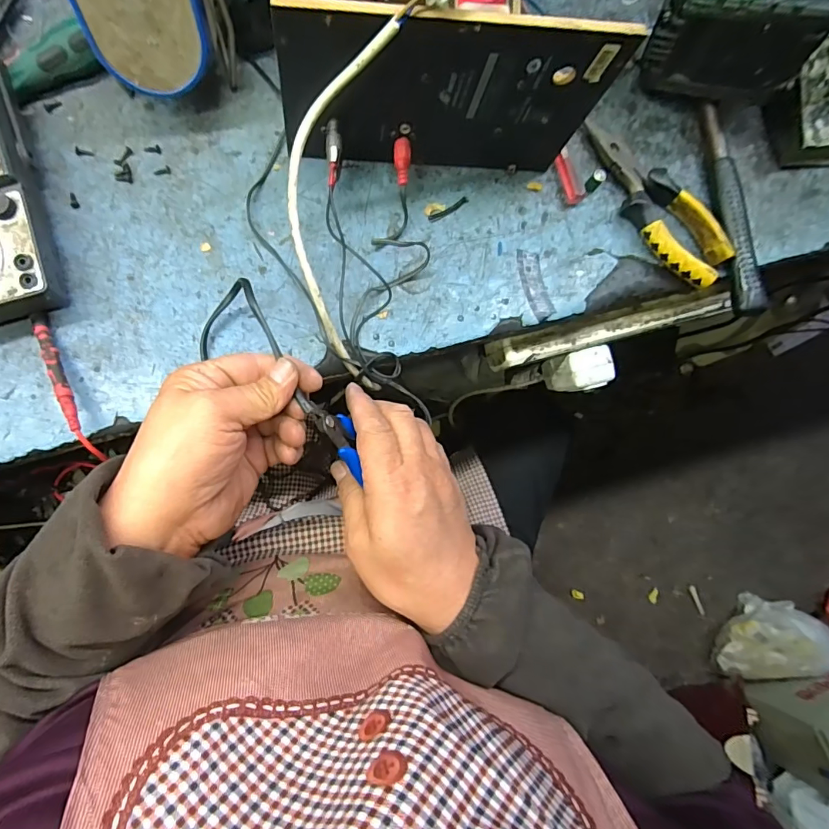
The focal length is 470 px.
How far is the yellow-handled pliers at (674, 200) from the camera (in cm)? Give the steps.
Edges: (584, 123), (720, 276)
Actual size parallel to the image plane ≈ 16.0 cm
Apparent size = √((720 - 584)² + (276 - 123)²) = 205 px
Distance from the camera = focal length · actual size / apparent size = 470 · 16.0 / 205 = 36.7 cm
